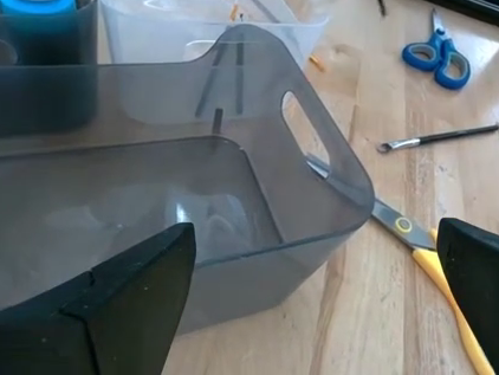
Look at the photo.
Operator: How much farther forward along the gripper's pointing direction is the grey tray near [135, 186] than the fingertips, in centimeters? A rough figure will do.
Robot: 12
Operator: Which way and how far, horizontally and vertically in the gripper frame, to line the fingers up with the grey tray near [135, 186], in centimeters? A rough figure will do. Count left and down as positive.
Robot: 10, 3
